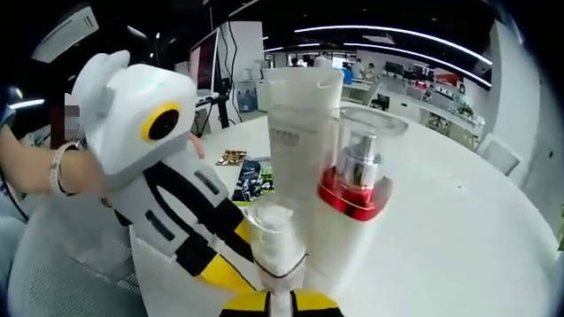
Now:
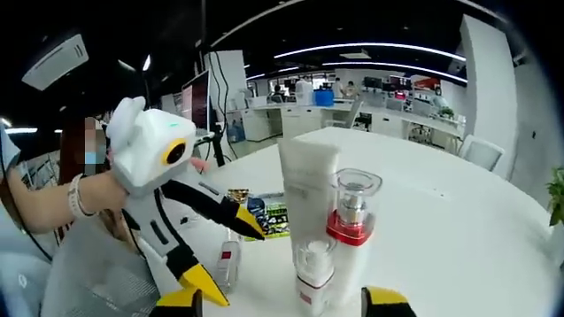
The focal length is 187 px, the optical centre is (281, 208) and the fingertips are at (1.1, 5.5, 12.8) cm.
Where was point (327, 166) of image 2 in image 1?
[326, 98]
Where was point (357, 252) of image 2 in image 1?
[361, 229]
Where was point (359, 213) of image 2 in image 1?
[370, 169]
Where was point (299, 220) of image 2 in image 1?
[284, 175]
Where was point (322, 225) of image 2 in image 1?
[314, 183]
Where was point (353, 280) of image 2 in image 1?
[352, 268]
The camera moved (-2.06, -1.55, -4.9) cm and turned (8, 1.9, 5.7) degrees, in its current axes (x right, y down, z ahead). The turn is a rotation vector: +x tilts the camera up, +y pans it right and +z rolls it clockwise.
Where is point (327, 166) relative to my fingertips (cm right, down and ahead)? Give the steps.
Match in image 1: (326, 98)
Lens distortion: too large to triangulate
Depth by eye ≈ 14.3 cm
Right of the camera = (x − centre x) × depth ÷ focal length = (327 − 281) × 14.3 ÷ 187 = 3.5 cm
Down from the camera = (y − centre y) × depth ÷ focal length = (166 − 208) × 14.3 ÷ 187 = -3.2 cm
From the fingertips = (right, down, depth) − fingertips = (3.5, -3.2, 14.3) − (1.1, 5.5, 12.8) = (2.4, -8.7, 1.5) cm
Would closing now pinch that exact spot? no
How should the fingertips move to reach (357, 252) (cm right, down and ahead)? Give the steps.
Match in image 1: (361, 229)
Lens distortion: small
Without the rotation = (361, 229) rotated by (-8, -1.9, -5.7) degrees = (358, 248)
Disparity in y = 248 − 252 = -4 px, too small to triangulate
Depth by eye ≈ 14.4 cm
Right of the camera ≈ 6.3 cm
Down from the camera ≈ 3.7 cm
From the fingertips = (right, down, depth) − fingertips = (6.3, 3.7, 14.4) − (1.1, 5.5, 12.8) = (5.2, -1.8, 1.6) cm
Would closing now pinch that exact spot? no
